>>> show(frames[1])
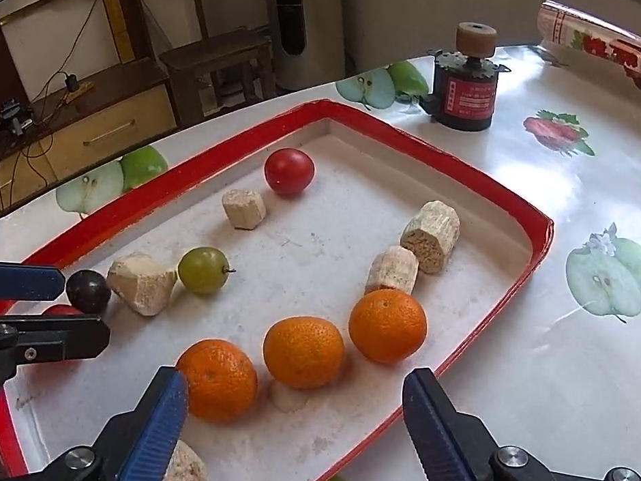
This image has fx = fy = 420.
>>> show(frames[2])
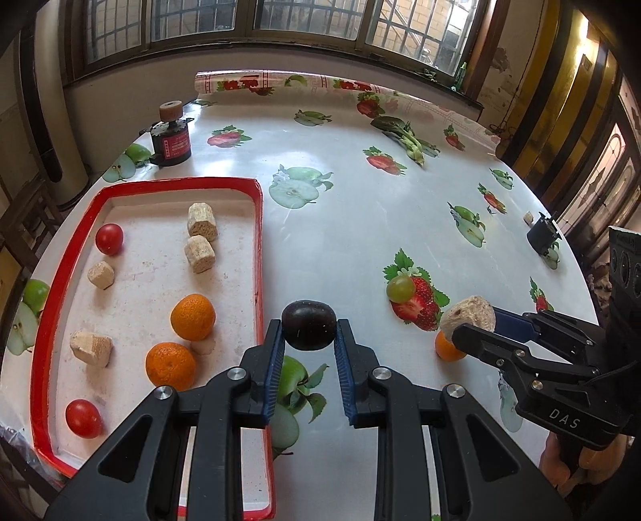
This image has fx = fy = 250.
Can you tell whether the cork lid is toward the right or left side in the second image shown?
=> Left.
